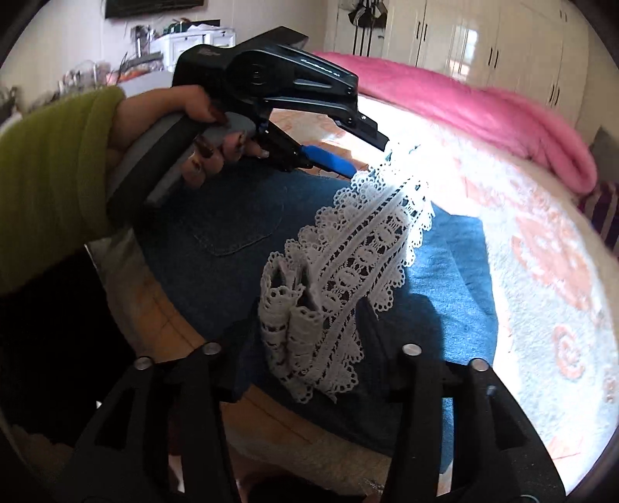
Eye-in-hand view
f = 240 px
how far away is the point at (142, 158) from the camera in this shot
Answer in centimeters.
About 10.7 centimetres.
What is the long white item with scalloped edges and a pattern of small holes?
A strip of lace trim
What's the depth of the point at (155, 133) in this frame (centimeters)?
About 11.2 centimetres.
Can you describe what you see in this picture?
A person in a green sleeve holds a black gripper with a blue tip at a white lace strip above blue denim on a floral-patterned cover, with a bright pink bundle of fabric and white cupboards behind.
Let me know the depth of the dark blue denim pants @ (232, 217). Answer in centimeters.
About 18.6 centimetres.
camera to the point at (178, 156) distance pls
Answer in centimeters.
About 12.3 centimetres.
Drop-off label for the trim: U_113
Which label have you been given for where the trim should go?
The trim should go to the spot labelled U_113.
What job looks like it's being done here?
Someone is using a hand-held gripper to handle a strip of lace over a piece of blue denim.
